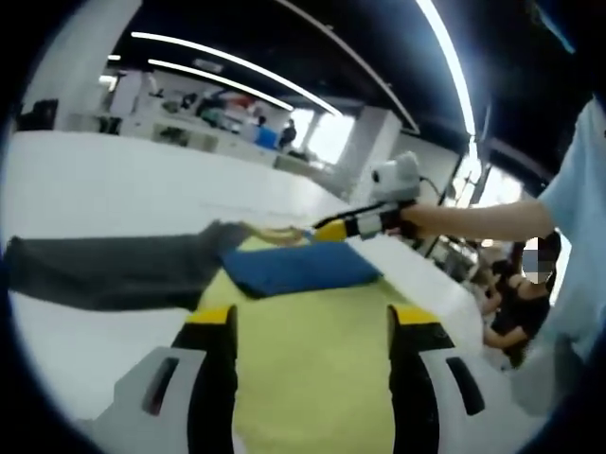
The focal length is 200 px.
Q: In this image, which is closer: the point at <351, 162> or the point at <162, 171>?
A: the point at <162, 171>
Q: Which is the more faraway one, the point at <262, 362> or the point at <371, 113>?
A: the point at <371, 113>
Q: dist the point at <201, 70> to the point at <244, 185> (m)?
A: approximately 6.11m
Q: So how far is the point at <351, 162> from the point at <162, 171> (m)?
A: approximately 4.40m
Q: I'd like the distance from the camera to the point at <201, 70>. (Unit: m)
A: approximately 3.86m
